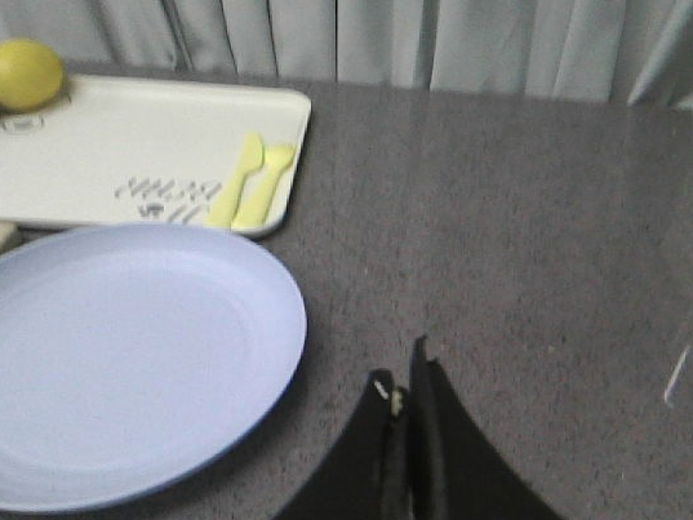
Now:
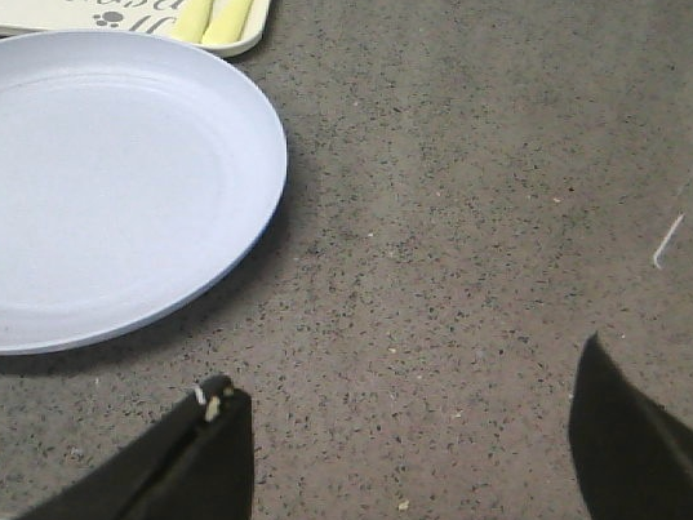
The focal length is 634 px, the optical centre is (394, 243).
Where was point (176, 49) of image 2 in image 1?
[208, 236]
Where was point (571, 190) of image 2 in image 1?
[563, 340]
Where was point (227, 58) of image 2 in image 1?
[254, 239]
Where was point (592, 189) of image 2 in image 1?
[583, 338]
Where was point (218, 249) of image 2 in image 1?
[244, 407]
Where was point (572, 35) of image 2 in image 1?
[554, 204]
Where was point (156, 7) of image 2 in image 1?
[193, 198]
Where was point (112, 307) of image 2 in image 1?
[148, 465]
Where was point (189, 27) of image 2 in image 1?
[220, 215]
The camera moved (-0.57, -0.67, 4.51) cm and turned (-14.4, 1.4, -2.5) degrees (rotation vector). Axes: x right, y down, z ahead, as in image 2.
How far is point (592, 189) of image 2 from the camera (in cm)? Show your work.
In image 1: (583, 338)
Lens distortion: small
Corrected for the turn = (583, 338) rotated by (14.4, -1.4, 2.5) degrees = (564, 185)
Shift in x = 564 - 592 = -28 px
Pixels from centre = 564 - 394 = 170 px
Depth = (focal length * move right - pixels from centre * move ahead) / shift = (634 * (-0.57) - 170 * 4.51) / (-28) = (-361.38 - 766.7) / (-28) = -1128.08 / (-28) = 40.3 cm
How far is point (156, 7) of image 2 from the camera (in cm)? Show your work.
In image 1: (193, 198)
Lens distortion: small
Corrected for the turn = (193, 198) rotated by (14.4, -1.4, 2.5) degrees = (170, 20)
Shift in x = 170 - 156 = 14 px
Pixels from centre = 170 - 394 = -224 px
Depth = (focal length * move right - pixels from centre * move ahead) / shift = (634 * (-0.57) - (-224) * 4.51) / 14 = (-361.38 - (-1010.24)) / 14 = 648.86 / 14 = 46.3 cm
